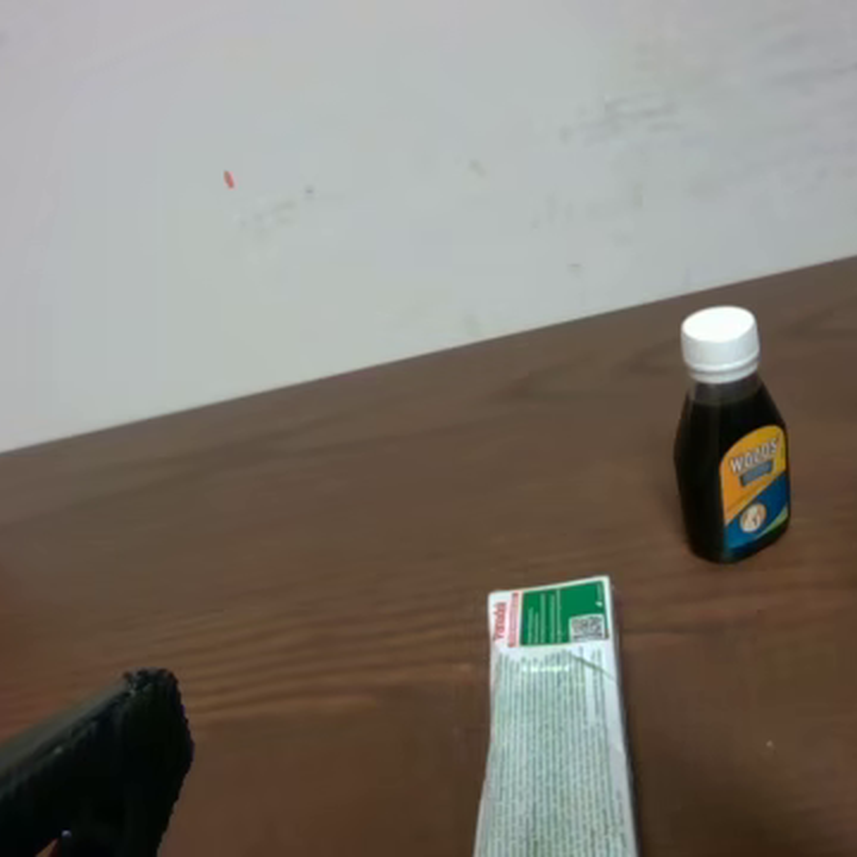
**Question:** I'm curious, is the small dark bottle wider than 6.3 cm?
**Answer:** No.

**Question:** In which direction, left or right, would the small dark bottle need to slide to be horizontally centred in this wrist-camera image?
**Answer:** Left.

